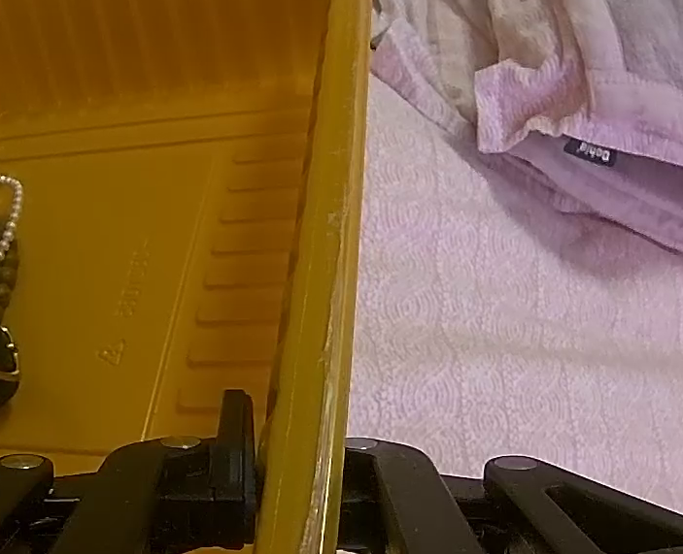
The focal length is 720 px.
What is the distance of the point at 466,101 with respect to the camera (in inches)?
18.04

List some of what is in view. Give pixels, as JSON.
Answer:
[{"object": "yellow tray", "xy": [315, 187]}]

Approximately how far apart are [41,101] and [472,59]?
0.305m

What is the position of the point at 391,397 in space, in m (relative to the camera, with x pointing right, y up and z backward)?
(0.022, -0.053, -0.317)

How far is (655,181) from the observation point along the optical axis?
1.555ft

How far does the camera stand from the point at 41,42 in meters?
0.263

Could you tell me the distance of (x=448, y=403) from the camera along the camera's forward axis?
33.1 centimetres

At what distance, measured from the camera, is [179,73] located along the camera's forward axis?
27.1cm

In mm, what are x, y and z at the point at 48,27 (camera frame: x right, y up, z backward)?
(-115, 99, -260)

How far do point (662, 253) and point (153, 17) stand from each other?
40.8cm

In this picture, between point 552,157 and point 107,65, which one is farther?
point 552,157

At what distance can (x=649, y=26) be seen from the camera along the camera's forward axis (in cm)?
39.3

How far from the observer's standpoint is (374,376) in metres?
0.320

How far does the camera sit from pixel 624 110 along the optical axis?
391mm

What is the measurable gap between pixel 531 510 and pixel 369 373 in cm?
24.2

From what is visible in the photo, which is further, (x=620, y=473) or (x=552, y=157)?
(x=552, y=157)

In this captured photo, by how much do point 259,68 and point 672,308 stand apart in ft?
1.171
